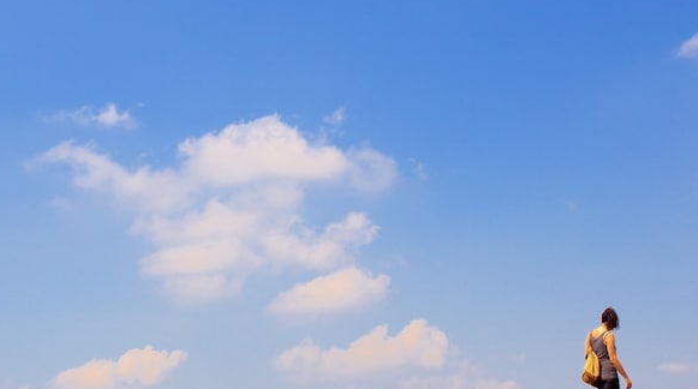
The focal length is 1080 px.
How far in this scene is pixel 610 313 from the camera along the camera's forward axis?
41.8ft

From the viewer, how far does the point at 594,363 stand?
12.7 m

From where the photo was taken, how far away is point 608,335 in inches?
499

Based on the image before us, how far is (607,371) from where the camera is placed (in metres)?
12.6

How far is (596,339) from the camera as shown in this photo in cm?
1274
